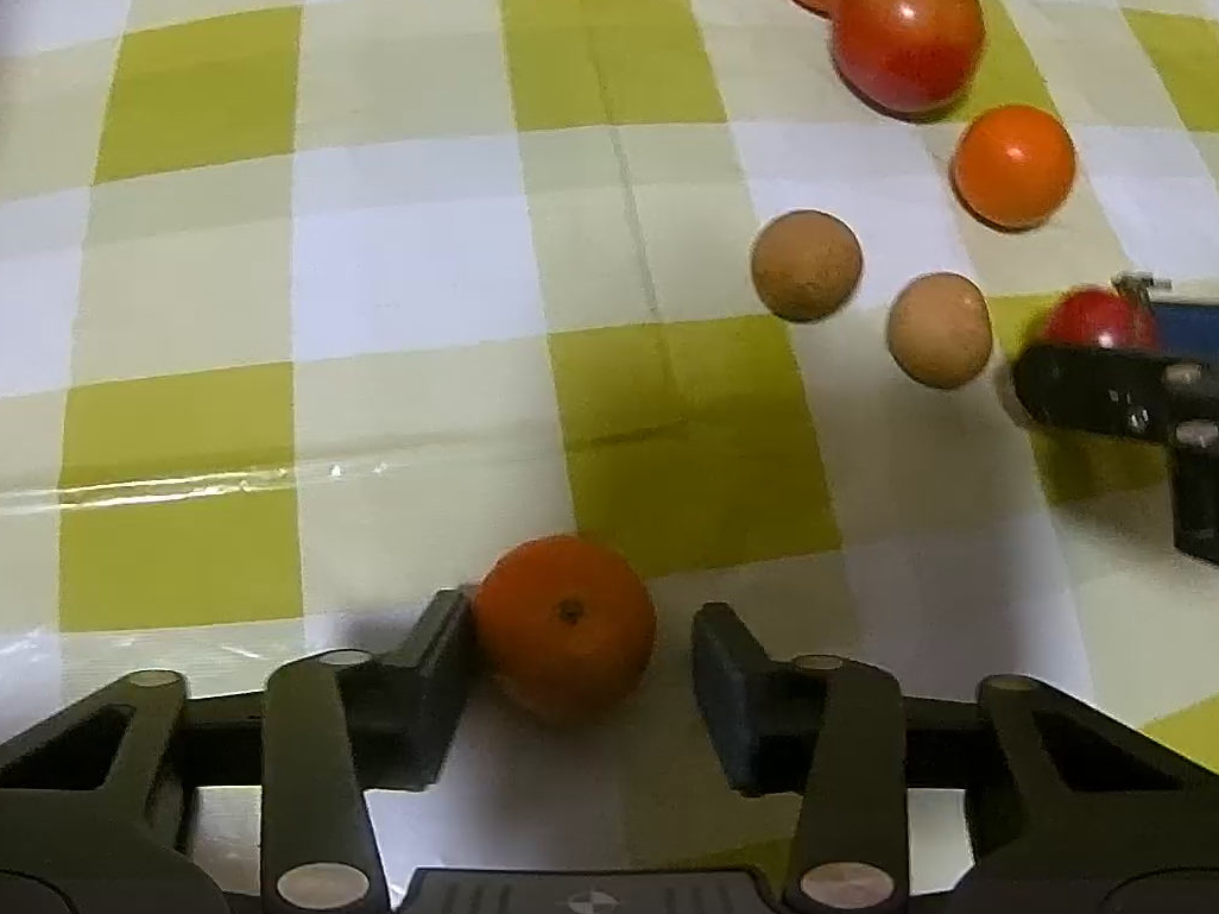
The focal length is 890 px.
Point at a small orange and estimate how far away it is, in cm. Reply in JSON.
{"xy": [564, 638], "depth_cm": 14.0}
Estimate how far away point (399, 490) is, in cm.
17.9
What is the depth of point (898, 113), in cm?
22.9
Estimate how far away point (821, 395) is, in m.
0.195
